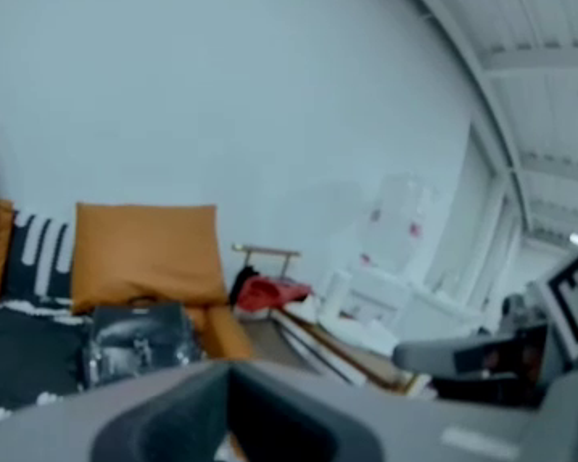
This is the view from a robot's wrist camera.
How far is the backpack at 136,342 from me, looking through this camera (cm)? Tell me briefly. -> Estimated at 45.3 cm.
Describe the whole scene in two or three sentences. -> The view is a tilted, wide-angle look at an indoor space with a pale wall and a ribbed white ceiling. On the left, a couch holds a tan cushion, a black-and-white patterned textile and a dark bag, while a red cloth and other clutter lie to the right. Blurry grey and dark parts, probably the gripper, fill the bottom edge.
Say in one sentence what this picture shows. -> A dark backpack sits on a couch with cushions against a pale wall, with assorted items piled to the right.
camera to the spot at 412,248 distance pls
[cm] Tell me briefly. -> 113.2 cm or so.
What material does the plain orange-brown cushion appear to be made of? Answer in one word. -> Leather
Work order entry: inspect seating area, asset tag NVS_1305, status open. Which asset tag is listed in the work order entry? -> NVS_1305
